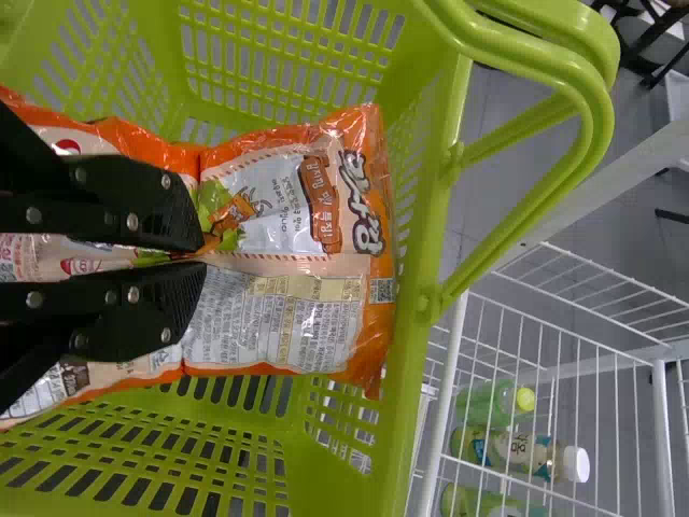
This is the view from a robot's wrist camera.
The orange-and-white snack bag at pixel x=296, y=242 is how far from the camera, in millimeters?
Close to 186 millimeters.
